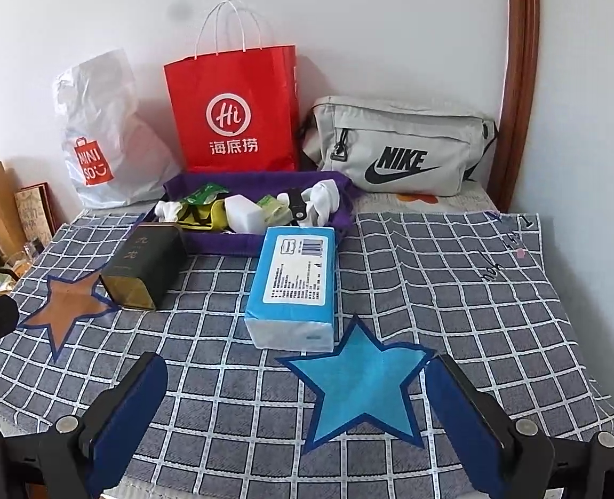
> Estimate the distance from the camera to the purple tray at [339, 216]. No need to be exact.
0.50 m.
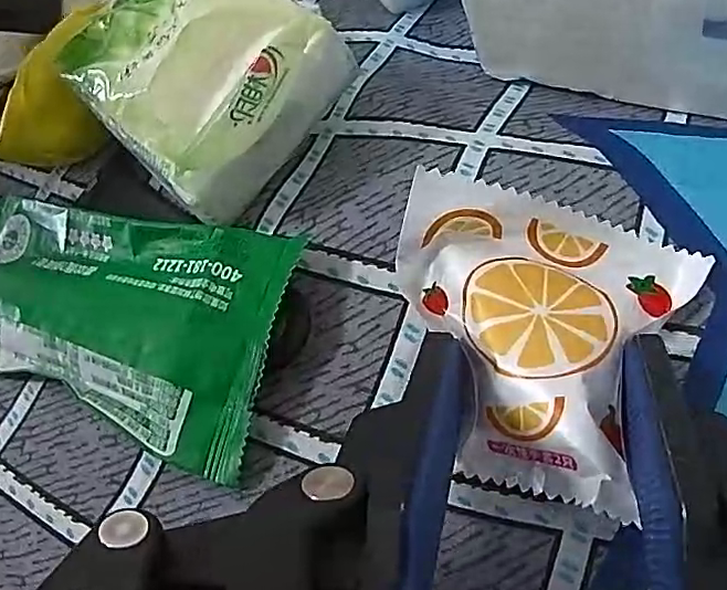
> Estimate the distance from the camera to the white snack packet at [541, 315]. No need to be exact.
0.12 m.
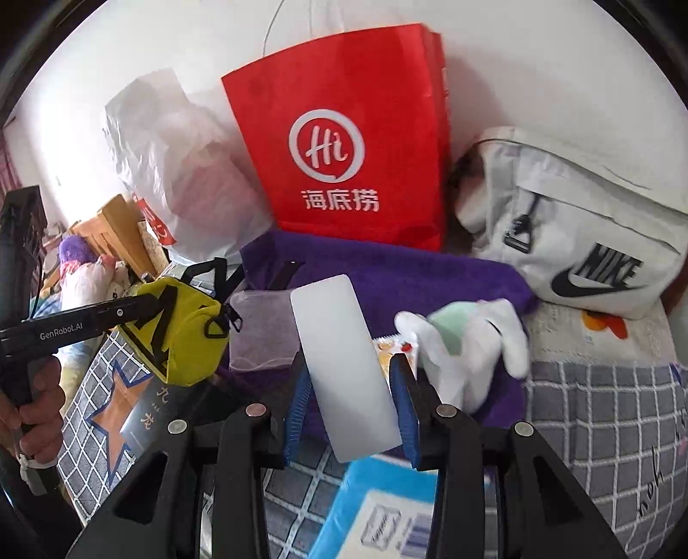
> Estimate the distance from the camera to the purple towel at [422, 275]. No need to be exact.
0.29 m.
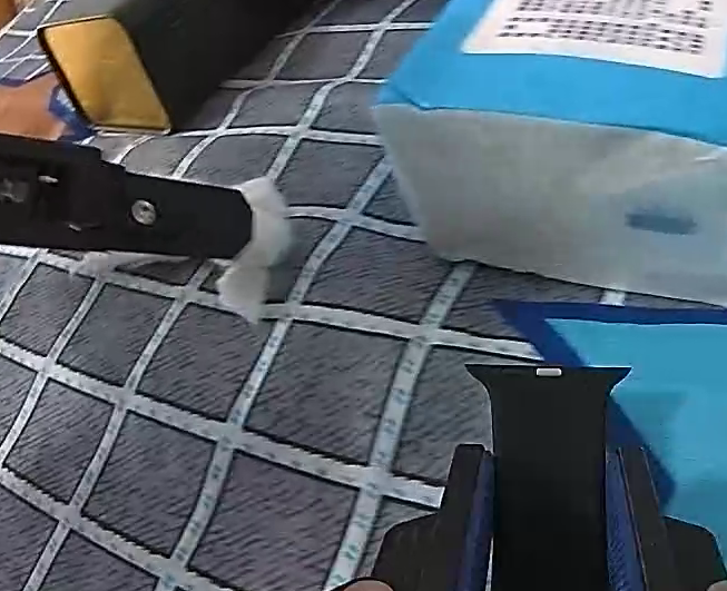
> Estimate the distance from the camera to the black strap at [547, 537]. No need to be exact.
0.11 m.
